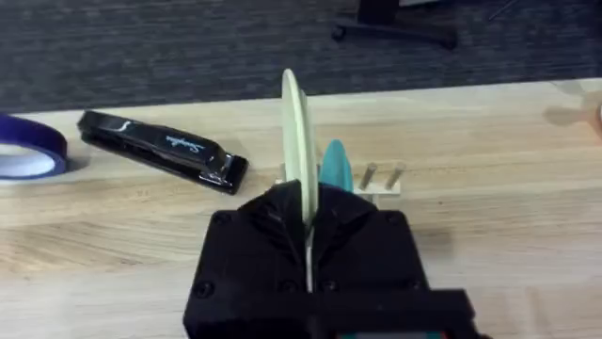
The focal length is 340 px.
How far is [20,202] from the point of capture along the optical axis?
0.359m

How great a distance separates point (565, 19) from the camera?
152.9cm

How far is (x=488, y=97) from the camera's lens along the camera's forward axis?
40.1 centimetres

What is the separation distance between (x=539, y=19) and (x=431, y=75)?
23.78 inches

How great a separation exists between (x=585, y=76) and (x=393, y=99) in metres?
1.483

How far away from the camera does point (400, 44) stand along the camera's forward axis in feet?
4.876

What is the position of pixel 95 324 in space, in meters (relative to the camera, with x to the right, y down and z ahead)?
(-0.192, 0.147, 0.315)

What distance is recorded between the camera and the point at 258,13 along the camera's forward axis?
157.0cm

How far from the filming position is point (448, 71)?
1.427m

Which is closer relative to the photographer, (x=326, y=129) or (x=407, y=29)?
(x=326, y=129)

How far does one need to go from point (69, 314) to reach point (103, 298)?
0.107 feet

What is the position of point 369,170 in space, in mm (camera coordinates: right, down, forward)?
(61, 6, 328)

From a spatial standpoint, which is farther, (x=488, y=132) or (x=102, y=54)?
(x=102, y=54)

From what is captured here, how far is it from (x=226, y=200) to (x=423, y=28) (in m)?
1.365

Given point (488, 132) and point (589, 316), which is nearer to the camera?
point (589, 316)

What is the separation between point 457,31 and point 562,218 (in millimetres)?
1386

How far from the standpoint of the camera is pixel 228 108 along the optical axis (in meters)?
0.399

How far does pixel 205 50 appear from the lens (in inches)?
58.83

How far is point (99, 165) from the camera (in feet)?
1.227

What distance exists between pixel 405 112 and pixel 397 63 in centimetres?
114.7

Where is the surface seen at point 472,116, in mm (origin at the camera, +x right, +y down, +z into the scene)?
(191, -55, 392)

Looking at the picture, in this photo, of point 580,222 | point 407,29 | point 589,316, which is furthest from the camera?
point 407,29

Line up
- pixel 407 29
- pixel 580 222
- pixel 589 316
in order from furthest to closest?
pixel 407 29
pixel 580 222
pixel 589 316
